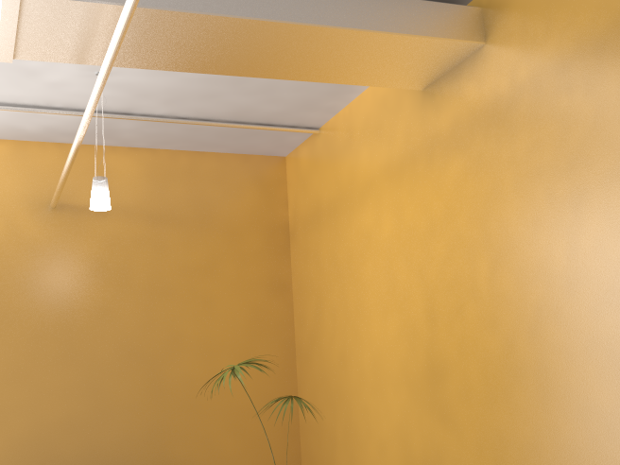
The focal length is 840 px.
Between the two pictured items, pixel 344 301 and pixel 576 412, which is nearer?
pixel 576 412

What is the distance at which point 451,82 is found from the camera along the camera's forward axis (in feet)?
21.9

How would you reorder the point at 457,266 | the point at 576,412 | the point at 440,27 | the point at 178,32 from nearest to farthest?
the point at 576,412
the point at 178,32
the point at 440,27
the point at 457,266

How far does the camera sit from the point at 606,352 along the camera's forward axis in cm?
494

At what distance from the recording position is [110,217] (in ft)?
30.6

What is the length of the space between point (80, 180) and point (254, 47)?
401 centimetres

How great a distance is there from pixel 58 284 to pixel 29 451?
67.0 inches

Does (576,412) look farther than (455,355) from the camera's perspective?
No

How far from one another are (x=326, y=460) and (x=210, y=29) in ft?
16.5

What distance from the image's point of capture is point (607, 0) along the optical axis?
499 centimetres

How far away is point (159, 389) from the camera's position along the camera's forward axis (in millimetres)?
9156

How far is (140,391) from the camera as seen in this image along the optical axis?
9080 millimetres

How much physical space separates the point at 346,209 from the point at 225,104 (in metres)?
1.60

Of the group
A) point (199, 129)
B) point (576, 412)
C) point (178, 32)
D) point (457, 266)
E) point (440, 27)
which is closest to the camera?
point (576, 412)

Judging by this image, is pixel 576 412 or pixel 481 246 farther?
pixel 481 246

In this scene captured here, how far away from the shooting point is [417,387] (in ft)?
23.3

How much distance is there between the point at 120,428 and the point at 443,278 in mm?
4142

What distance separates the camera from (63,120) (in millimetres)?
8615

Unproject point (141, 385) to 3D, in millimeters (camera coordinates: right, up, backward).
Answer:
(-1804, -1635, -9094)

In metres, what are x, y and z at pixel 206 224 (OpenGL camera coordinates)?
(-1.19, 0.09, -9.72)

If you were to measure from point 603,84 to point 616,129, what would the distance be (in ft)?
1.03

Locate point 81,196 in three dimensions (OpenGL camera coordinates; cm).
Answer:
(-249, 40, -927)

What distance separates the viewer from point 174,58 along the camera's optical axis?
6073 millimetres
